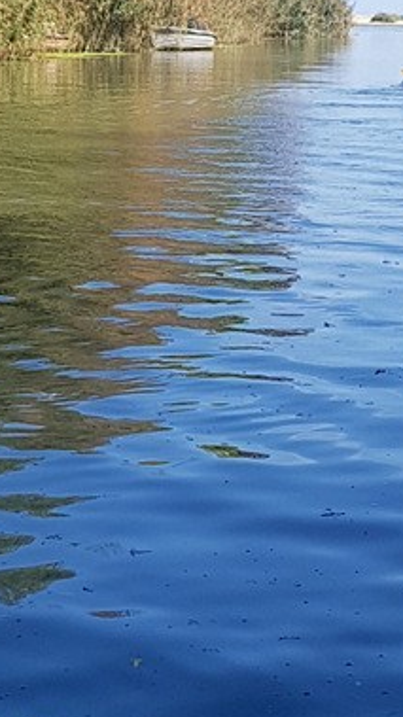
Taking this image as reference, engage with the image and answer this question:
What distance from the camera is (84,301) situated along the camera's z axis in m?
9.36

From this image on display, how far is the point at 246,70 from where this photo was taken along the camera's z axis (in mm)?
39974

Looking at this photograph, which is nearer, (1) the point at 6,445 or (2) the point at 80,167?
(1) the point at 6,445

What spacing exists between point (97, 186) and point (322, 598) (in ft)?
35.4

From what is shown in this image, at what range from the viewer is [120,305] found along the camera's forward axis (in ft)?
30.4

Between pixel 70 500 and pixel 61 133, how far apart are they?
1553 centimetres

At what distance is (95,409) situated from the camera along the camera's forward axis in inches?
270

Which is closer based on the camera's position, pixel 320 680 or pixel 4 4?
pixel 320 680

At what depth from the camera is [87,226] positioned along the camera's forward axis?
12422mm

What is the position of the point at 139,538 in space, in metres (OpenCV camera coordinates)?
(-0.20, 0.57, 5.19)

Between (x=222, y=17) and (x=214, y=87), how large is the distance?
94.3 ft

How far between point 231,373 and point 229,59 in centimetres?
4113

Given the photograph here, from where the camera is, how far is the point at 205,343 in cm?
826

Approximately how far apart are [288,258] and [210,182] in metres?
4.74

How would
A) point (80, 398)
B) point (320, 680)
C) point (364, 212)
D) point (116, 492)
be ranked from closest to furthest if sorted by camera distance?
point (320, 680)
point (116, 492)
point (80, 398)
point (364, 212)

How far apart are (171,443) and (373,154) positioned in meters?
13.5

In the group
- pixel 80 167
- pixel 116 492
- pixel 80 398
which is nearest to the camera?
pixel 116 492

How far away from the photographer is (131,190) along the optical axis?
1487 centimetres

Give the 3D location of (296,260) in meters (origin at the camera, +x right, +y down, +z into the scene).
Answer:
(0.65, -0.68, 11.01)

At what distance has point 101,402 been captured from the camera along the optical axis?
276 inches

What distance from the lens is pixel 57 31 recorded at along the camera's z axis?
4530cm

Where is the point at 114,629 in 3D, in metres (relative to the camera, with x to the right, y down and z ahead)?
(-0.24, 0.73, 4.43)

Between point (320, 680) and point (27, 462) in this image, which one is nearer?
point (320, 680)
